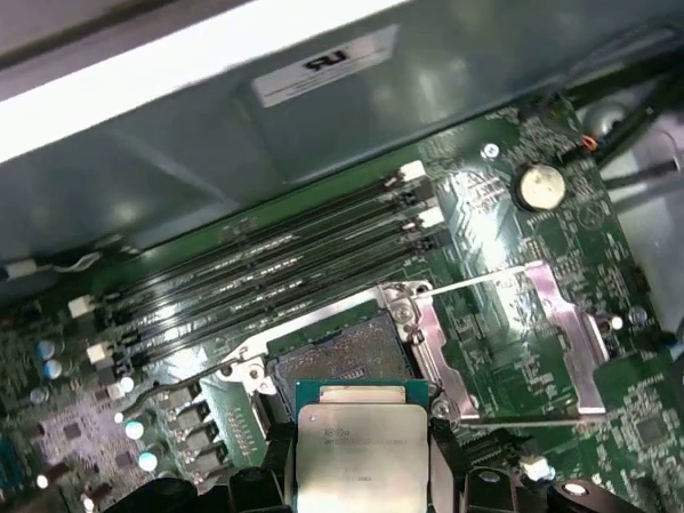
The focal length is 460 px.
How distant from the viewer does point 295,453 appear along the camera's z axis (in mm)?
145

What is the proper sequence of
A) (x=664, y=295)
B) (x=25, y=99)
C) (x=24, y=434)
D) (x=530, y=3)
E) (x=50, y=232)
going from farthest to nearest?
1. (x=664, y=295)
2. (x=24, y=434)
3. (x=50, y=232)
4. (x=530, y=3)
5. (x=25, y=99)

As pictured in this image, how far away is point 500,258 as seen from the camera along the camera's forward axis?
205 mm

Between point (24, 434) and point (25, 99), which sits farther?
point (24, 434)

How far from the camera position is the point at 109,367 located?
0.181 metres

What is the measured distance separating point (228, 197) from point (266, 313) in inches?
2.21

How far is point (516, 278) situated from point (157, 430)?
0.575ft

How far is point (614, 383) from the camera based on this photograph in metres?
0.207

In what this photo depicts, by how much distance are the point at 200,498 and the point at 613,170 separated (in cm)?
22.7

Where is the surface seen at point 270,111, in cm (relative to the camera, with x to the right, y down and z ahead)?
(-1.7, -3.3, 10.4)

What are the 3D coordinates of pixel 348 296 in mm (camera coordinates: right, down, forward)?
(3, 18, 202)

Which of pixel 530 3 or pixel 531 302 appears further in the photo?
pixel 531 302

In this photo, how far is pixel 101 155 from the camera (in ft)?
0.299

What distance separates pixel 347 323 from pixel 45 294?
0.445 ft

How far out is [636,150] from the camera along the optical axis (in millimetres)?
224

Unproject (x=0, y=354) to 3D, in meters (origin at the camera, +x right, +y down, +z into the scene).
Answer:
(-0.153, 0.044, 0.197)

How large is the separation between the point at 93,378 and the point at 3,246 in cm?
9.3

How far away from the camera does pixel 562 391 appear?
0.206 meters

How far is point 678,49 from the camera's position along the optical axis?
8.54 inches

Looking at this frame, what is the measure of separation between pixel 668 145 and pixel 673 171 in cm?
1.3

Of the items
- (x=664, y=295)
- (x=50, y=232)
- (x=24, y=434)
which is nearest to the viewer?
(x=50, y=232)

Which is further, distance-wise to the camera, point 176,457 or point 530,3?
point 176,457

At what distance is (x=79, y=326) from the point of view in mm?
183
